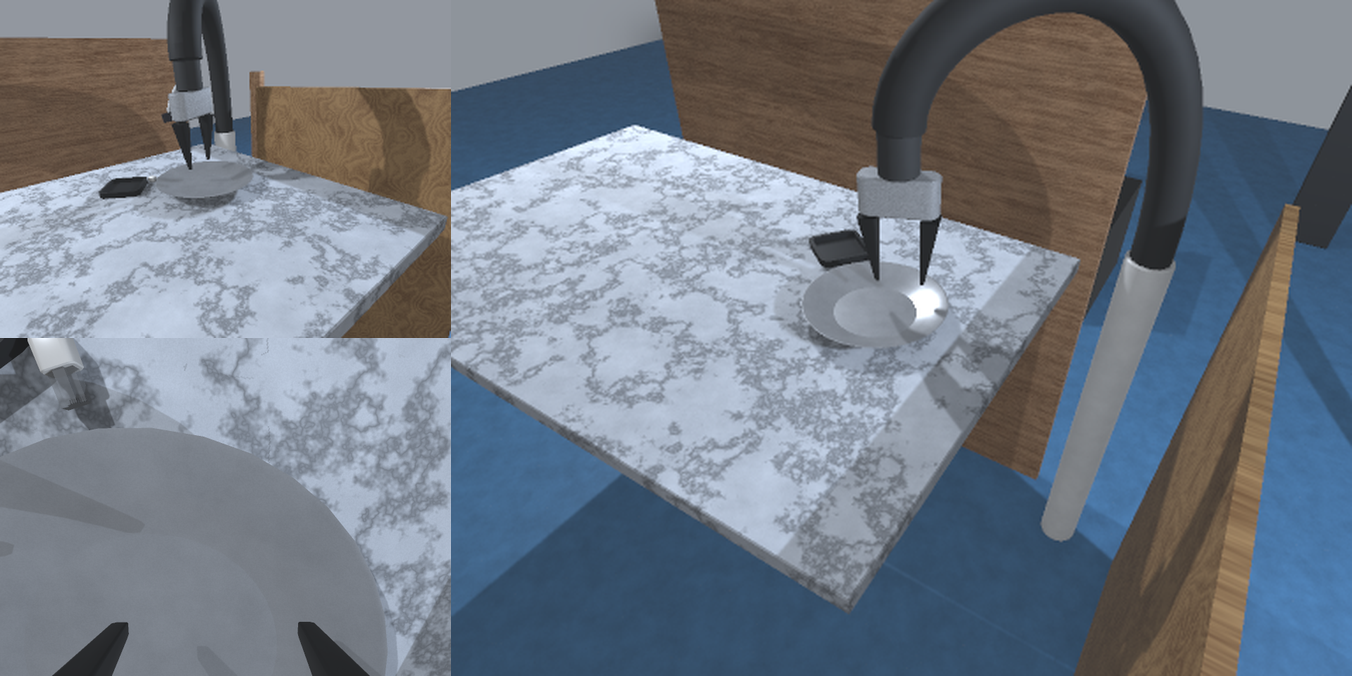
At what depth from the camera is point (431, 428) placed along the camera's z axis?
0.149m

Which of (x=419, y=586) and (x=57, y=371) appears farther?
(x=419, y=586)

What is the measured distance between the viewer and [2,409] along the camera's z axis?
5.36 inches

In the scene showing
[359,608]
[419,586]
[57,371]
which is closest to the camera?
[57,371]

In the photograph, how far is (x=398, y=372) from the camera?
0.143m

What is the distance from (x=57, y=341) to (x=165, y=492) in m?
0.074

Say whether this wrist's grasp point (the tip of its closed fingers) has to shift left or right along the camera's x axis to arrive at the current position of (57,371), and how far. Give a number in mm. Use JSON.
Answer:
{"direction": "left", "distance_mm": 65}

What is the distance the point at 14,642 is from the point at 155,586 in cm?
7.9

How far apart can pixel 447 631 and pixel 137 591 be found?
0.590 ft

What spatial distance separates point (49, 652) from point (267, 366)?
0.184 metres

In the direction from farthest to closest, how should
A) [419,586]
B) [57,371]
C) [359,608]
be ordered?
[419,586], [359,608], [57,371]

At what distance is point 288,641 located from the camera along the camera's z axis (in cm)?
16.3

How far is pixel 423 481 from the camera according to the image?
0.507ft

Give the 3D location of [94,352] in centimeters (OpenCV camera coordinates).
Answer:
(-5.9, -6.9, 13.3)

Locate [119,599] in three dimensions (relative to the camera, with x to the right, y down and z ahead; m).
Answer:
(-0.055, 0.048, 0.154)

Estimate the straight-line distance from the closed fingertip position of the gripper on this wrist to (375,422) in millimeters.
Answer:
123

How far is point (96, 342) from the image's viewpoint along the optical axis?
133mm

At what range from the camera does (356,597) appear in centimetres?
14.2

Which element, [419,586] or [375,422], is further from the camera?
[419,586]

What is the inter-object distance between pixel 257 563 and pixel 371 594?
55 millimetres

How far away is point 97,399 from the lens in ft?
0.451

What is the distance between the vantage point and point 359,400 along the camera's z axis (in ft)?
0.473

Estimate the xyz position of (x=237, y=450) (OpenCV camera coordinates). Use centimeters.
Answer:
(0.5, -2.3, 12.1)

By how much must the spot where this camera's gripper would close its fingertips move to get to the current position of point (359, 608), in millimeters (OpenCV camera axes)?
(70, 0, 23)

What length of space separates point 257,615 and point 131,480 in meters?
0.096
